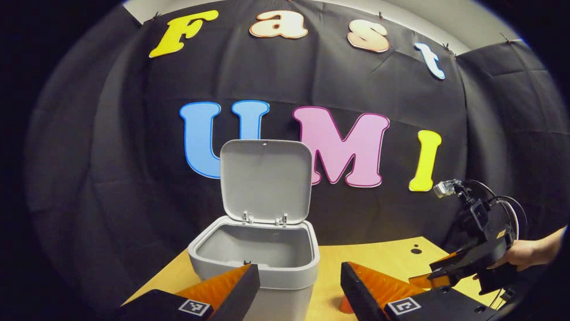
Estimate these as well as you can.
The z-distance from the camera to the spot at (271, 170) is 38.2 cm.
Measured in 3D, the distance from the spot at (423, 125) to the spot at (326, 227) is 65.4 cm.
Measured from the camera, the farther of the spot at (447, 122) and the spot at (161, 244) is the spot at (161, 244).
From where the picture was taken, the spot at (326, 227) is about 70.1 cm away.
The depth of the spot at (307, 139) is 63.5 cm.
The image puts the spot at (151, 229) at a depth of 70.1 cm.
